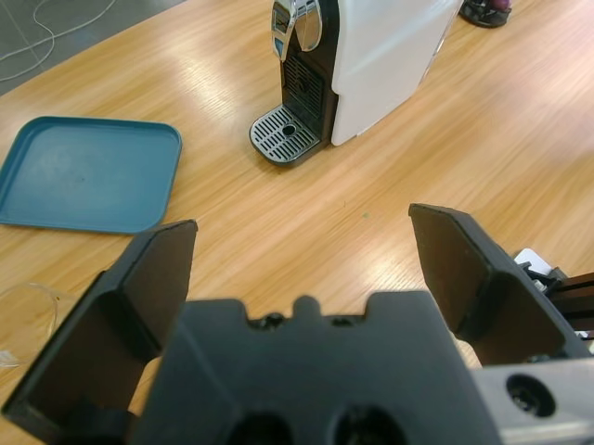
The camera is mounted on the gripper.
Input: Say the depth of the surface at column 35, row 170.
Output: Around 37.5 centimeters
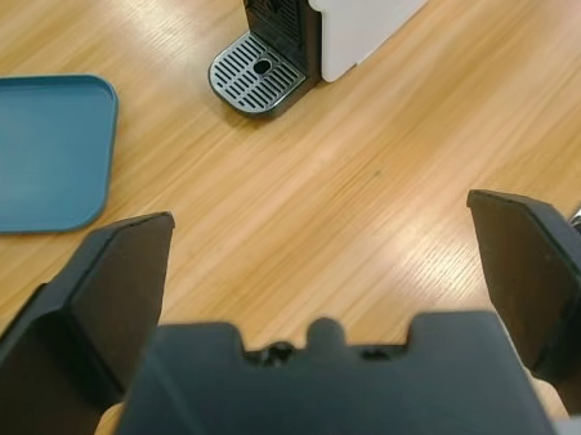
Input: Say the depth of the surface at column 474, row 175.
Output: Around 37.5 centimeters
